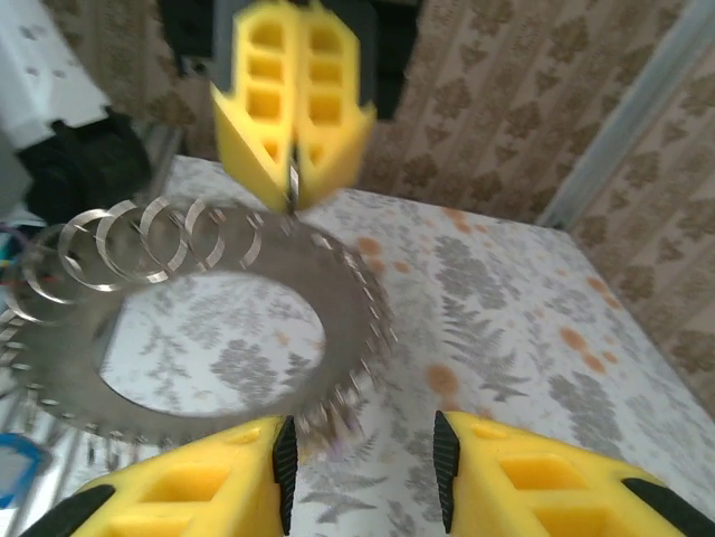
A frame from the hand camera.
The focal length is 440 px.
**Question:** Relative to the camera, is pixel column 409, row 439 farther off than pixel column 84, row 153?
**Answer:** yes

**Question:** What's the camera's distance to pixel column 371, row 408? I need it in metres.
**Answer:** about 0.412m

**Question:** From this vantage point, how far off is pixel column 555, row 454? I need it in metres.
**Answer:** about 0.071m

